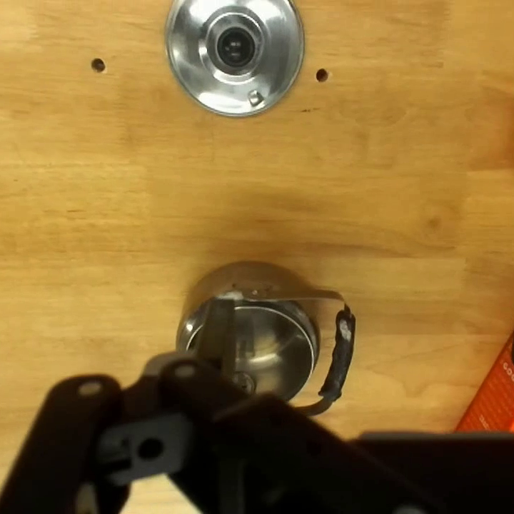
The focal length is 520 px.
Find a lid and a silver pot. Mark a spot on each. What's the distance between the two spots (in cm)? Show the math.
Lid: pixel (234, 38), depth ≈ 34.2 cm
Silver pot: pixel (275, 298), depth ≈ 37.7 cm
Difference in the image plane ≈ 17.5 cm
Depth difference = 37.7 − 34.2 = 3.5 cm
Straight-line distance = √(difference in the image plane² + depth difference²) = √(17.5² + 3.5²) = 17.8 cm
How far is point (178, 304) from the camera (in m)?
0.453
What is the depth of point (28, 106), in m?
0.377
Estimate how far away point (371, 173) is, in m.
0.413
